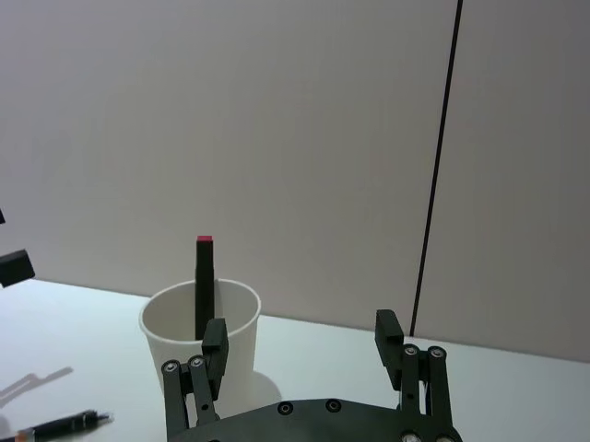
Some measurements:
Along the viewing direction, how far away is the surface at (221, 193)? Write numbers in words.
Forty-three centimetres

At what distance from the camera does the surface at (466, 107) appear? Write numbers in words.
Thirty-four centimetres

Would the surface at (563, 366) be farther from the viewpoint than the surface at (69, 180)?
No

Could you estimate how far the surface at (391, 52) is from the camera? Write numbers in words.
Thirty-four centimetres

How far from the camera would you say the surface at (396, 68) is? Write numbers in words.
Thirty-four centimetres

